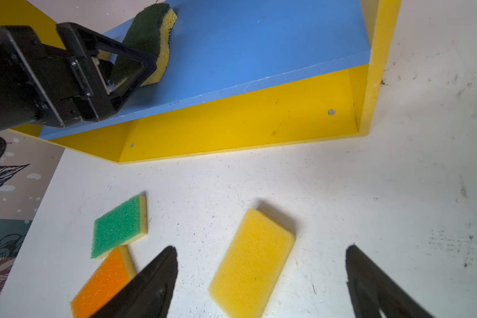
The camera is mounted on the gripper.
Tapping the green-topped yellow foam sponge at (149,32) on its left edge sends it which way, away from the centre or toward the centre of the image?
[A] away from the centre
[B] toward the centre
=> [B] toward the centre
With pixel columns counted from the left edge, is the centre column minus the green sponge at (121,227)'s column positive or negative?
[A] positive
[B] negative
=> [A] positive
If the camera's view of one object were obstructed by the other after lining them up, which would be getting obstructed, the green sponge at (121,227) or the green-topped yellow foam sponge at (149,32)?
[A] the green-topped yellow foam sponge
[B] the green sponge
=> [B] the green sponge
